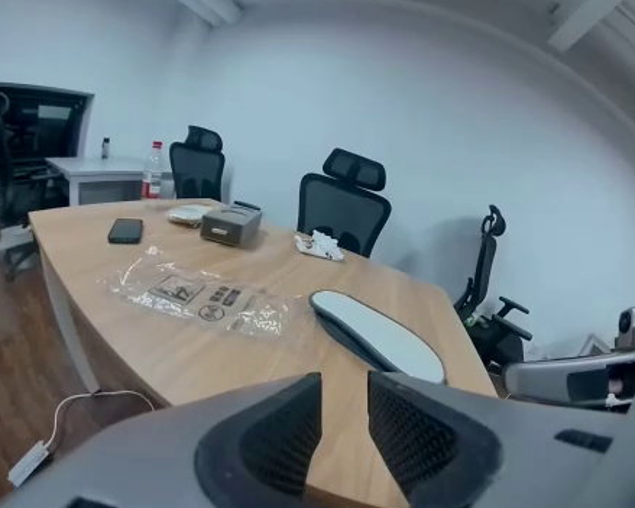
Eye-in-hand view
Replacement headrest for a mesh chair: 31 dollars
### Going by depth from the camera, is the spot at (346, 348) the nearer one relative to the spot at (242, 264)?
Yes

### Pick the farther one: the spot at (235, 246) or the point @ (376, 333).
The spot at (235, 246)

### Need depth of the point @ (185, 293) from the camera. Give it in metres.
Roughly 0.344m

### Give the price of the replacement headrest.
31 dollars

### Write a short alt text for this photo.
A gripper faces a wooden table holding a phone, clear plastic packaging and other items, with mesh office chairs around it.

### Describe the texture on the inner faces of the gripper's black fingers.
A fine, bumpy grid-like texture

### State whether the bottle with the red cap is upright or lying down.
The bottle is standing upright.

